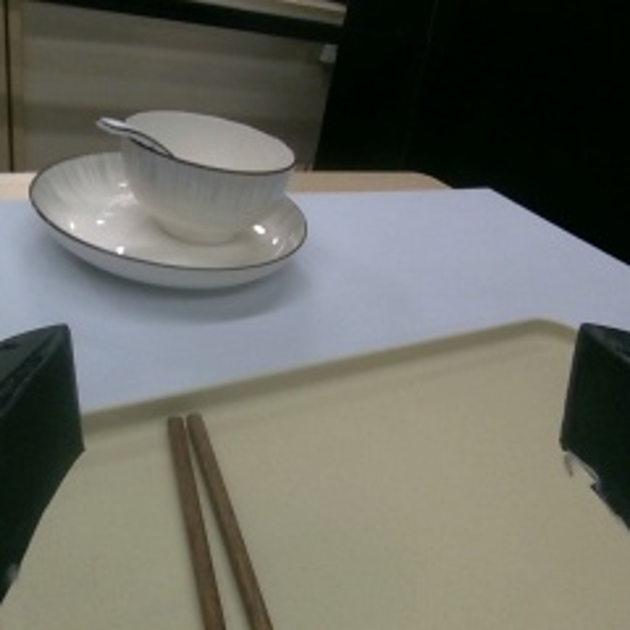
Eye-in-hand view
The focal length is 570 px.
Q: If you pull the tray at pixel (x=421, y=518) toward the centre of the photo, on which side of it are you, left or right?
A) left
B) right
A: A)
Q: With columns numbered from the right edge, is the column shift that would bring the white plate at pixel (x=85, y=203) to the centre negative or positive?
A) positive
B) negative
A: B)
